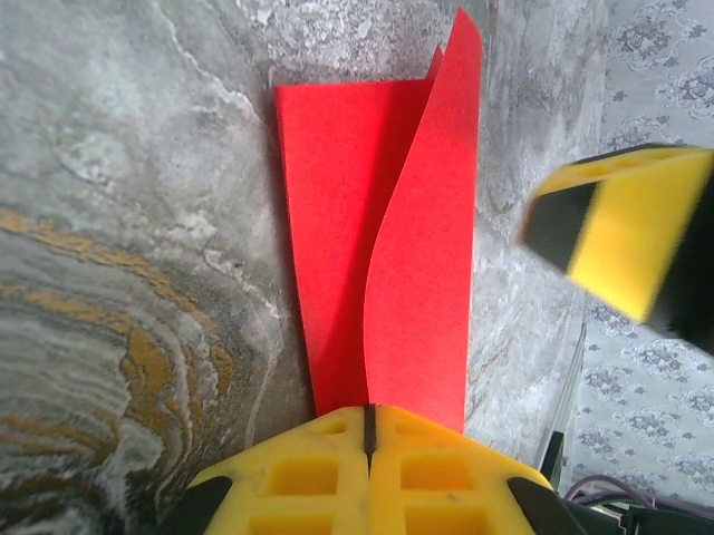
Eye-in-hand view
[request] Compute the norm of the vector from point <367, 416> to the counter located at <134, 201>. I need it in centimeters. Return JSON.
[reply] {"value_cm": 5.5}
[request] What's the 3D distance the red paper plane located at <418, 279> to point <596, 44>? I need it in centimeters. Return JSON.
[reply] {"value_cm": 38.1}
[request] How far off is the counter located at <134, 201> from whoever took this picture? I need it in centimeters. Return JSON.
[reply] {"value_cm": 5.5}
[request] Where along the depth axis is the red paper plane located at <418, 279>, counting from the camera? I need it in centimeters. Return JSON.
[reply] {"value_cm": 10.7}
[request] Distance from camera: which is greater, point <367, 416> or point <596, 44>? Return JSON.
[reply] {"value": "point <596, 44>"}
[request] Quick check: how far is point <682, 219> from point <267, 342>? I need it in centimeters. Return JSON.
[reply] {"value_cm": 13.0}
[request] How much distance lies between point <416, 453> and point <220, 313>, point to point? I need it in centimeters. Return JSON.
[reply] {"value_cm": 3.8}
